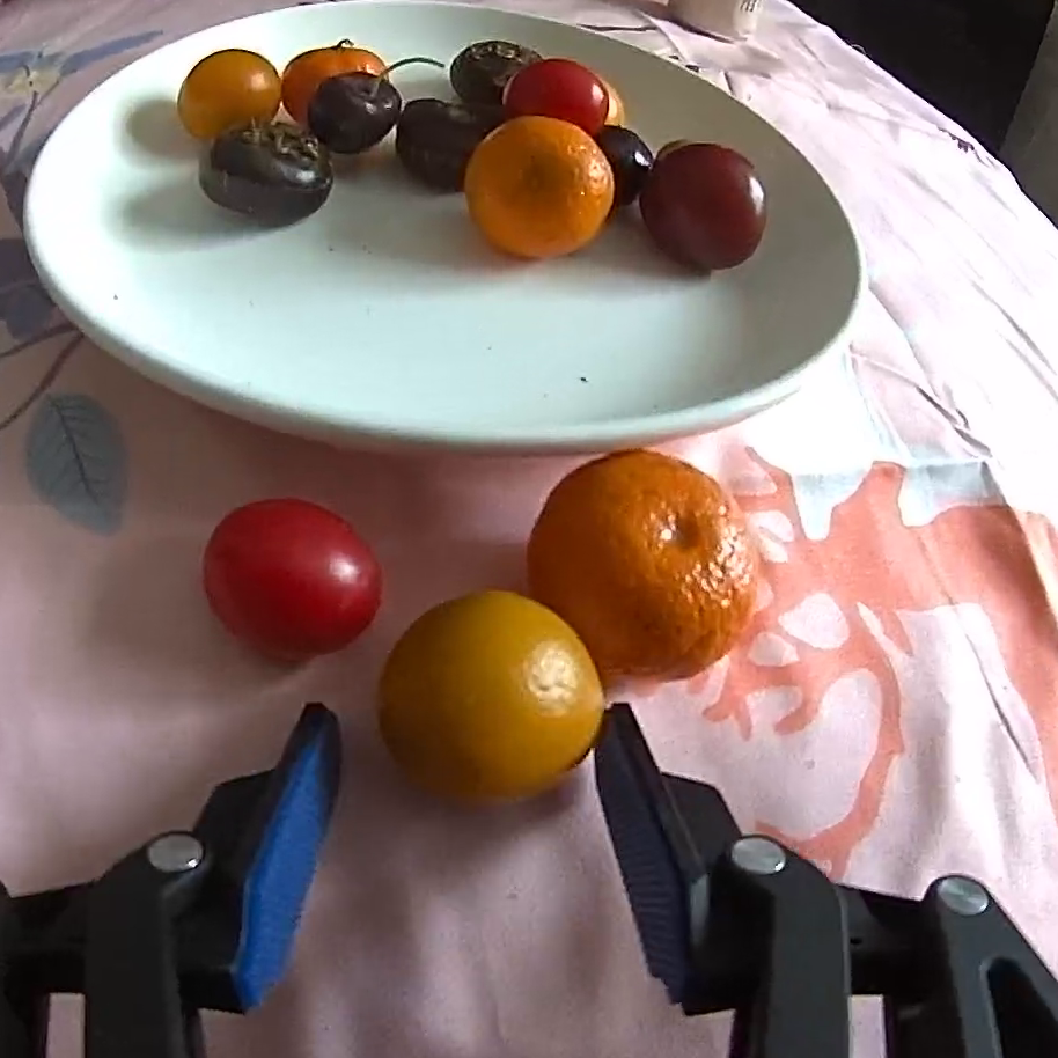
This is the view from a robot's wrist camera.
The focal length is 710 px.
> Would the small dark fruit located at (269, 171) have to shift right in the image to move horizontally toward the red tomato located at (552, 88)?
Yes.
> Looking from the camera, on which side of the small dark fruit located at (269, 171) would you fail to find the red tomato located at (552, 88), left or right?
Left.
